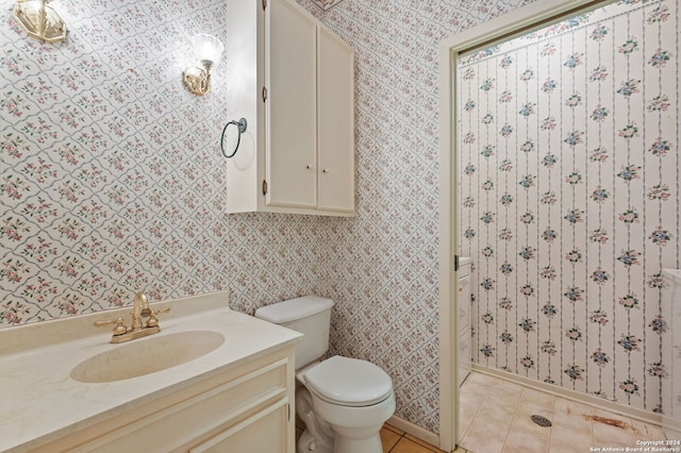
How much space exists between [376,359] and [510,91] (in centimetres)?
224

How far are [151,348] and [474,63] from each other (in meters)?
2.95

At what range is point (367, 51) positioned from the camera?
1.88 meters

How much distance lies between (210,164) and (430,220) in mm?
1174

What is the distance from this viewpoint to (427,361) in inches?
64.0

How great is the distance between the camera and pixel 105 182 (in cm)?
112

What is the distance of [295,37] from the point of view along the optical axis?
1517 mm

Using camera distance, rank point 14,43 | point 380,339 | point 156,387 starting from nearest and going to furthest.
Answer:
point 156,387 < point 14,43 < point 380,339

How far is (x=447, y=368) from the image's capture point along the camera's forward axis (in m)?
1.54

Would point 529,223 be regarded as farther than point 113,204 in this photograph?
Yes

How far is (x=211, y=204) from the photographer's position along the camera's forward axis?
1.43 metres

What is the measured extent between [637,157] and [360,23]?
1943mm

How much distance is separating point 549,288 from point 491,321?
502 mm

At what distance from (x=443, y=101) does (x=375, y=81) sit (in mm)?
510

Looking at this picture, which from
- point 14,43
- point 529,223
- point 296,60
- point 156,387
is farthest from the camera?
point 529,223

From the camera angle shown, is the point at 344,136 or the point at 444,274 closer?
the point at 444,274

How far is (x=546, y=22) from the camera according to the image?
4.34 feet

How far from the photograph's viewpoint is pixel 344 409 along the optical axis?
1.24 meters

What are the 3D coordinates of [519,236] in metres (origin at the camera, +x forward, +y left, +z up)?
(2.27, -1.38, -0.08)

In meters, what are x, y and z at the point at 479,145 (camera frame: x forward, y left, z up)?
(2.46, -1.16, 0.68)

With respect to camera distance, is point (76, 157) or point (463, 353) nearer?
point (76, 157)

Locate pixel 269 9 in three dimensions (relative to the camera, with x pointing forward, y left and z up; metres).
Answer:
(1.38, 0.33, 1.02)

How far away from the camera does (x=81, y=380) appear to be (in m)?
0.90
